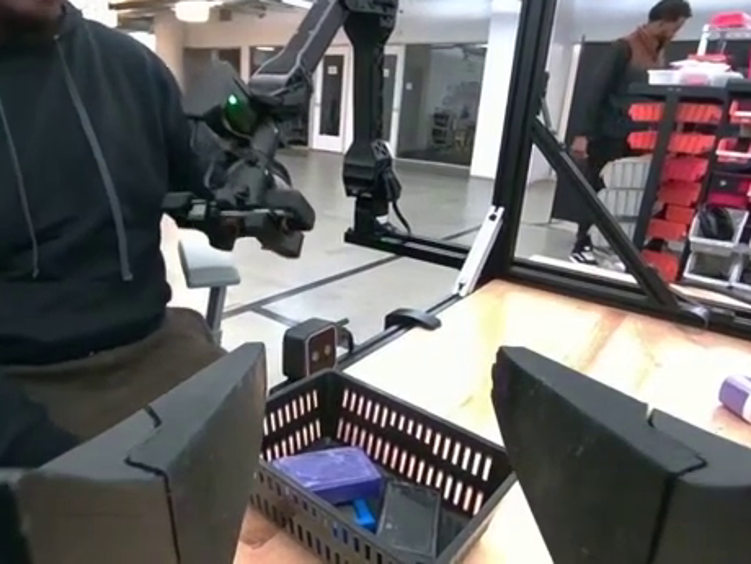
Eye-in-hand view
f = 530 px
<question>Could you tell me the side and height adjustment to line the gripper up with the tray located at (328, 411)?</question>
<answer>left: 0.008m; down: 0.175m</answer>
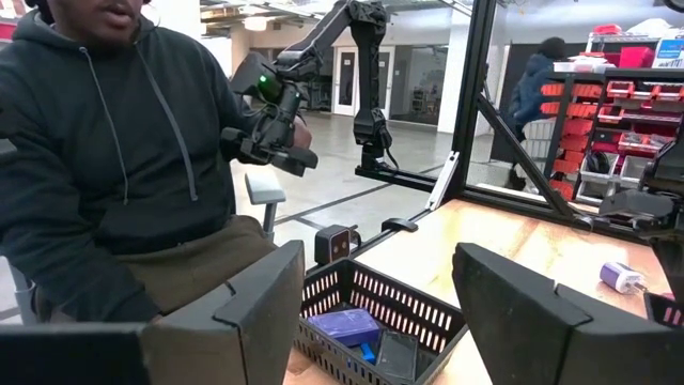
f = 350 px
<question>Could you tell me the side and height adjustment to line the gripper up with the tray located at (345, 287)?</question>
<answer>left: 0.008m; down: 0.177m</answer>
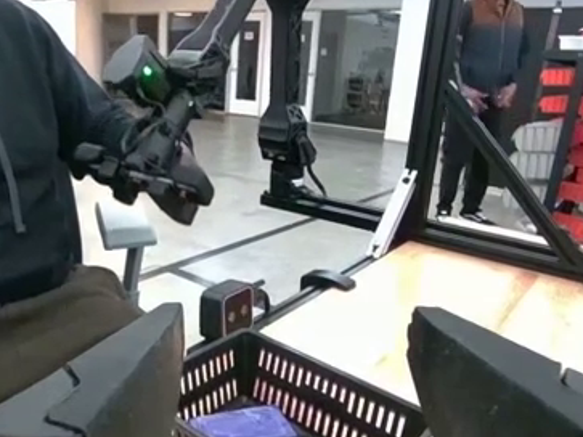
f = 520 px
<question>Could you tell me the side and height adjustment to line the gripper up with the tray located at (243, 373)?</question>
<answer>left: 0.010m; down: 0.177m</answer>
